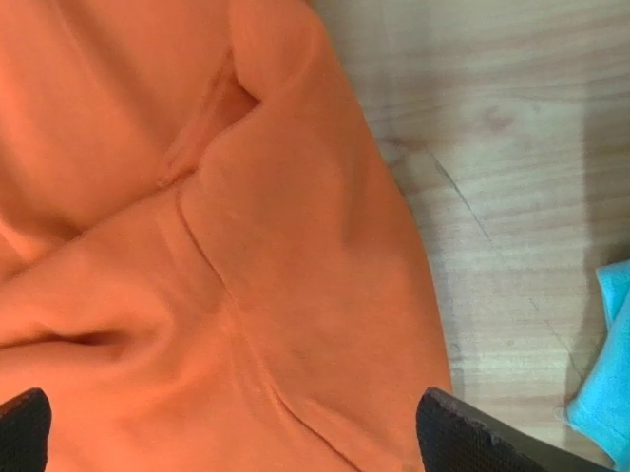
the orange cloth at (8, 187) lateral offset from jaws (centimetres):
9.4 left
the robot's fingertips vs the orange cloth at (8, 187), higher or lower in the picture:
lower
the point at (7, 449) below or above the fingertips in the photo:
below
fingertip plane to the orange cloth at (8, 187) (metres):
0.119
